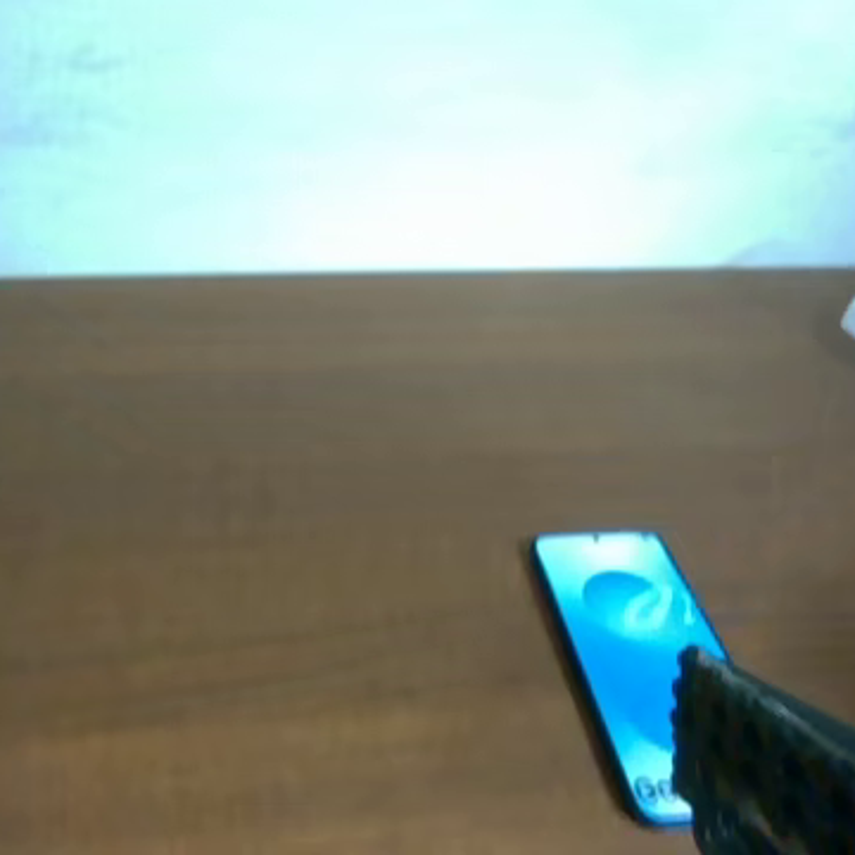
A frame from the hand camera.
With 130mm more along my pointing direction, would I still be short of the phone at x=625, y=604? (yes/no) Yes.
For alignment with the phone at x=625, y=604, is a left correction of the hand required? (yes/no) No.
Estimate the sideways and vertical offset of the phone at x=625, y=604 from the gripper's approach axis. Right: 158mm / down: 182mm.
